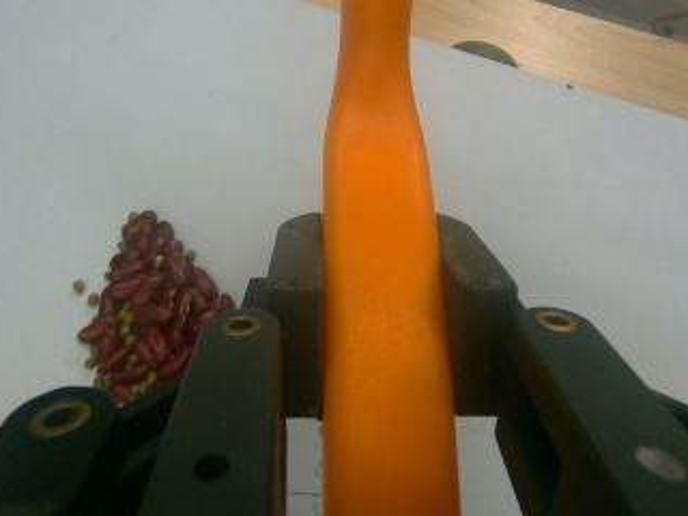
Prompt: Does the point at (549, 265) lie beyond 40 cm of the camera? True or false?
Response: False

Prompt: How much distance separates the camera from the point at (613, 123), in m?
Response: 0.256 m

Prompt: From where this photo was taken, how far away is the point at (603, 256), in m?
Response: 0.217 m

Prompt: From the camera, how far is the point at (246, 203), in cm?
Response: 21.4 cm

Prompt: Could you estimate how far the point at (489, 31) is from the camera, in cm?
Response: 30.0 cm

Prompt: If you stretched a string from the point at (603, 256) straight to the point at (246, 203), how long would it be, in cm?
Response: 16.6 cm

